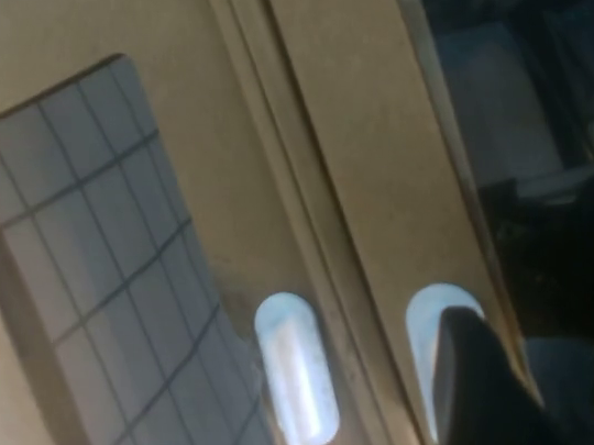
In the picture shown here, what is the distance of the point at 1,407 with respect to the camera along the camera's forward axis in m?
0.208

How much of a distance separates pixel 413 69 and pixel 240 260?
6.4 centimetres

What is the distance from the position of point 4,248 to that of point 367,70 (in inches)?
4.91

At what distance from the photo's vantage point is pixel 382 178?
14.3 centimetres

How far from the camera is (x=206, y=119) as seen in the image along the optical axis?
0.161 m

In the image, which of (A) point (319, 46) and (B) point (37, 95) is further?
(B) point (37, 95)

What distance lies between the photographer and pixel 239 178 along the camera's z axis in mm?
161

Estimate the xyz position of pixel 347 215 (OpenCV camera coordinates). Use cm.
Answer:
(1.1, -0.1, 14.8)

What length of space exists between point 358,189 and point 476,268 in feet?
0.099

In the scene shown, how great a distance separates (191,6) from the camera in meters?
0.154

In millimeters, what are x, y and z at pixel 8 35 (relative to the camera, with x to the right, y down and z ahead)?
(-75, -48, 173)

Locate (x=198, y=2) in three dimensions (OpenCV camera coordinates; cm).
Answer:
(-2.3, -5.1, 15.4)

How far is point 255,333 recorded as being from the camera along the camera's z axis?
0.170 meters

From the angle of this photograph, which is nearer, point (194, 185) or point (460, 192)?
point (460, 192)

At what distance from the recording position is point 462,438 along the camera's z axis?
7.5 cm

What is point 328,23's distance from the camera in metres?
0.139

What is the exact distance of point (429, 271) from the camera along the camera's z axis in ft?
0.471

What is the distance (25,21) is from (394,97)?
3.85 inches

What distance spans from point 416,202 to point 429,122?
0.056ft

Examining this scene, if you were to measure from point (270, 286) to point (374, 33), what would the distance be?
6.6cm
